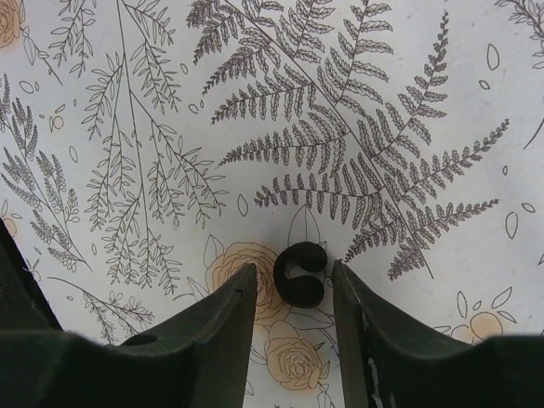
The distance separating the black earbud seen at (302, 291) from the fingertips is 0.012 metres.
